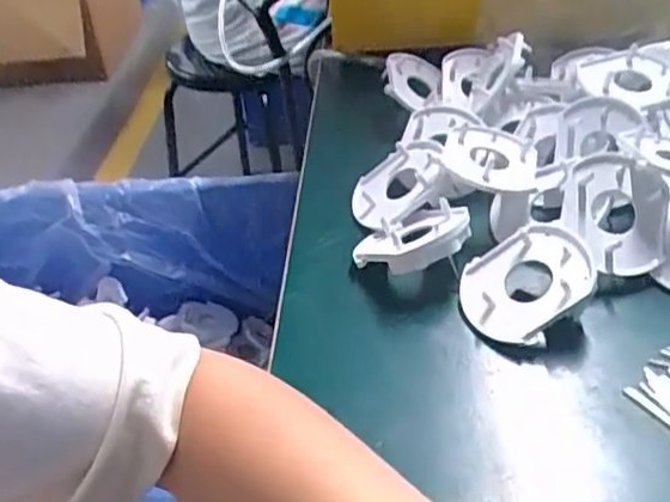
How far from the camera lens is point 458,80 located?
1.904 ft

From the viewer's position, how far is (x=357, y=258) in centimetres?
41.8

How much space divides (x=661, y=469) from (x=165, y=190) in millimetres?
629

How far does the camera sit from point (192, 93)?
1480 millimetres

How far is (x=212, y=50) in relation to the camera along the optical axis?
1.39 m

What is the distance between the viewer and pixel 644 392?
33.8cm

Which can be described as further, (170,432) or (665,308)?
(665,308)

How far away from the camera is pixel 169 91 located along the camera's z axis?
155.1 centimetres

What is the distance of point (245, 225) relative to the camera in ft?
2.67

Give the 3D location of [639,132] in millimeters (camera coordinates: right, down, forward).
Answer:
(182, -71, 430)

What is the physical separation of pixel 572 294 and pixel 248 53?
1.02 metres

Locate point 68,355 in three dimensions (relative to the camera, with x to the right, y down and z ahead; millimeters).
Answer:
(-97, 38, 253)

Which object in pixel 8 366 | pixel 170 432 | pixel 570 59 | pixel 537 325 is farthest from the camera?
pixel 570 59

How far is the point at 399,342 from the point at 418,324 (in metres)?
0.01

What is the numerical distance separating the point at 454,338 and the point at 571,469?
9.4 cm

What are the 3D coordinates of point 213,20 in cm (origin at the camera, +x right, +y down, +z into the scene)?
(-21.9, -41.5, 125.8)

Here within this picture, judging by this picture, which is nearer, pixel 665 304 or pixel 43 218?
pixel 665 304

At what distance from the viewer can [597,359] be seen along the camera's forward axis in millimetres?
361

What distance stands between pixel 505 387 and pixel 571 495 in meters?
0.06

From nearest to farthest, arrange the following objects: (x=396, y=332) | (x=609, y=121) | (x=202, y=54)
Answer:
(x=396, y=332), (x=609, y=121), (x=202, y=54)

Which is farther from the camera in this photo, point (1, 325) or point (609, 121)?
point (609, 121)

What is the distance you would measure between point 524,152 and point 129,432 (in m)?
0.30

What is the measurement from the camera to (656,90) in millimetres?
503
